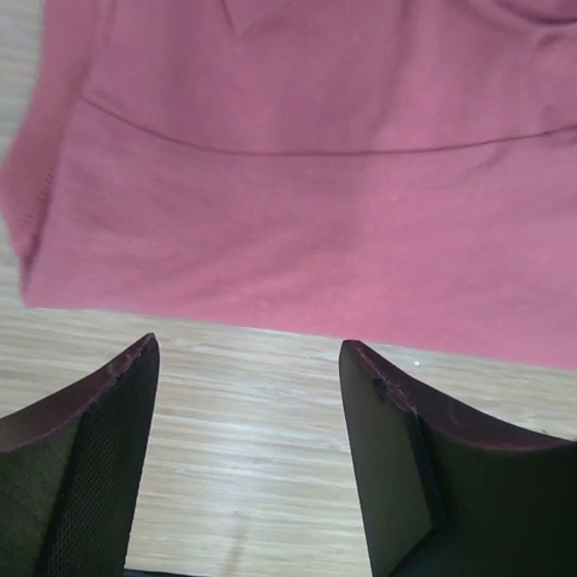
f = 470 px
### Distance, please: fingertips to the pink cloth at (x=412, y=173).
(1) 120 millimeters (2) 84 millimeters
(1) 120 millimeters

